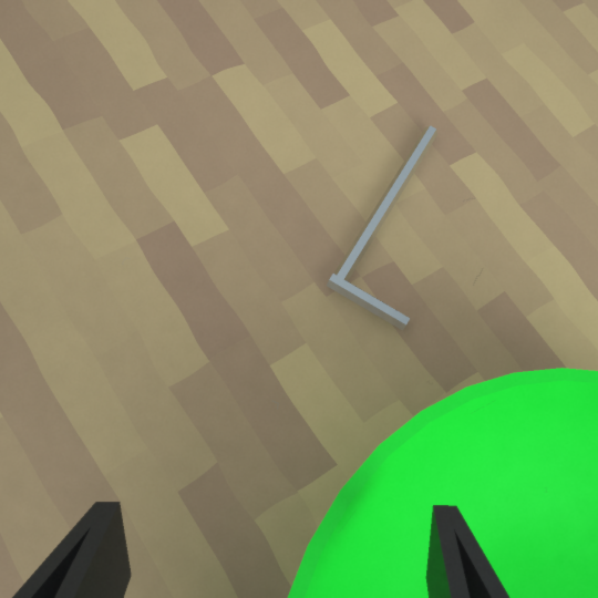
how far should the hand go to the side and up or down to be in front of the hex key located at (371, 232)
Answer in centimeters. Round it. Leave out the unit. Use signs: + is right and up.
(2, 3)
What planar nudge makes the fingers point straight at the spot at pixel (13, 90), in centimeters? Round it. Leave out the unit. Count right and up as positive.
(-8, 7)
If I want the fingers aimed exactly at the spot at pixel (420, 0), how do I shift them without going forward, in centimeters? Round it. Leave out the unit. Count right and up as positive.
(4, 9)
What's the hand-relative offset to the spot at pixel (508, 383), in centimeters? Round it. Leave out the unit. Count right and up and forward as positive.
(5, 1, 4)
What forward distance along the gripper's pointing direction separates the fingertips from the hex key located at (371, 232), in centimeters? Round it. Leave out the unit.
9
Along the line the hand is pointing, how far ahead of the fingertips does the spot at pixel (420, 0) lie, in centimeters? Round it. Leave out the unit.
17
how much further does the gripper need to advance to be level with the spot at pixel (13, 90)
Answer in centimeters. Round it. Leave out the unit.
11
